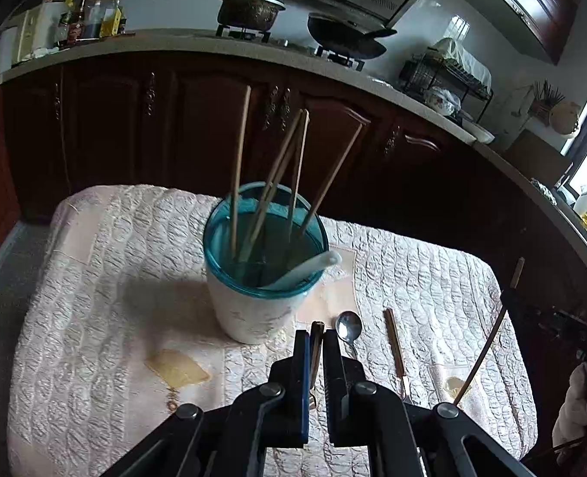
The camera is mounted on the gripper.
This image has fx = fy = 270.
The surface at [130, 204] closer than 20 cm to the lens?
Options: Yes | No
No
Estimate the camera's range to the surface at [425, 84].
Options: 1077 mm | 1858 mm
1077 mm
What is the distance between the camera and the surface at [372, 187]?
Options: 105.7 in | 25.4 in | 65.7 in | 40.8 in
40.8 in
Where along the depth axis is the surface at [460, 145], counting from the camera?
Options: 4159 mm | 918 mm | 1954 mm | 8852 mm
918 mm
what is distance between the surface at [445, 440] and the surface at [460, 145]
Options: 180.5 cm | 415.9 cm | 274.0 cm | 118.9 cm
118.9 cm
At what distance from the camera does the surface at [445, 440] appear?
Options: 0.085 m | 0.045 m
0.045 m
